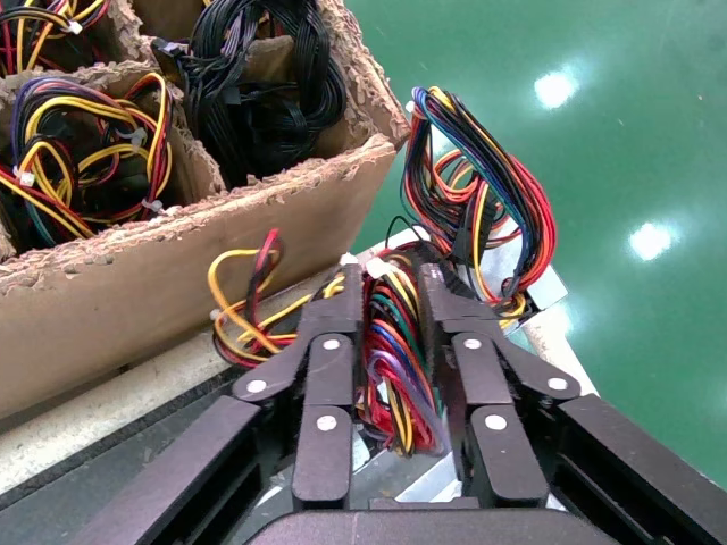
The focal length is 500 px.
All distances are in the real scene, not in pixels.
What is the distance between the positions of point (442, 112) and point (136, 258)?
0.499 ft

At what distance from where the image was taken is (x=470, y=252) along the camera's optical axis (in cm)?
28.8

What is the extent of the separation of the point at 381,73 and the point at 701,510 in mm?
269

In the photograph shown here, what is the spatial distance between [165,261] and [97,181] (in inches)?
3.17

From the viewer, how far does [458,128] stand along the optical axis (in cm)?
23.4

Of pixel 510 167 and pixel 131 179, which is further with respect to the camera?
pixel 131 179

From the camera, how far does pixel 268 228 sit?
0.256 meters

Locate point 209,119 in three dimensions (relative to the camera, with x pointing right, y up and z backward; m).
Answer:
(-0.078, 0.078, -0.252)

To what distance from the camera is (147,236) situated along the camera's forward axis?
207 millimetres

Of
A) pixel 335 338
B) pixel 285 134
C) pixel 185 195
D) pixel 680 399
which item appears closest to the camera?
pixel 335 338

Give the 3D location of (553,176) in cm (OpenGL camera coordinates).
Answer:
(66.5, 33.6, -173.9)

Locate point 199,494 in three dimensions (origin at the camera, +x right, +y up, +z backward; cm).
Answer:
(-2.6, -3.5, -7.7)

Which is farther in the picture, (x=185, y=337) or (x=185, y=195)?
(x=185, y=337)

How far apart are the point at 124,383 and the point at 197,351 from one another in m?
0.045

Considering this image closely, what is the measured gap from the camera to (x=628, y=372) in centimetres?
153.0

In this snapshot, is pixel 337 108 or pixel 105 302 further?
pixel 337 108

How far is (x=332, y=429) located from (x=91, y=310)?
18.2 cm

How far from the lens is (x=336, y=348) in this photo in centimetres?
10.9

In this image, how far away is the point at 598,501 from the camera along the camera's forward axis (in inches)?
3.34

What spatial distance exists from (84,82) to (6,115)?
3.8 centimetres

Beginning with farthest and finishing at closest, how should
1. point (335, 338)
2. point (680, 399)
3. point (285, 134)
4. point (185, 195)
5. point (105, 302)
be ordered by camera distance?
point (680, 399) > point (285, 134) > point (185, 195) > point (105, 302) > point (335, 338)

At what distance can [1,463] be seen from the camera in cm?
25.8

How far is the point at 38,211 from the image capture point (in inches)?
8.69
